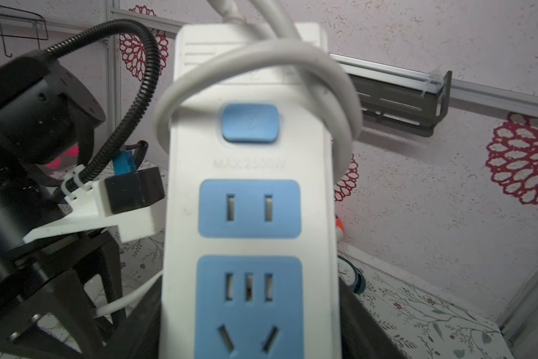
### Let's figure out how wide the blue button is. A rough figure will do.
About 0.01 m across.

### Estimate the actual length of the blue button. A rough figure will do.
That's around 0.02 m.

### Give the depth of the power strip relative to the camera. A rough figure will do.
0.07 m, roughly.

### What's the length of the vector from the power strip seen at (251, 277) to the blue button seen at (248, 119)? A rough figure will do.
Roughly 0.04 m.

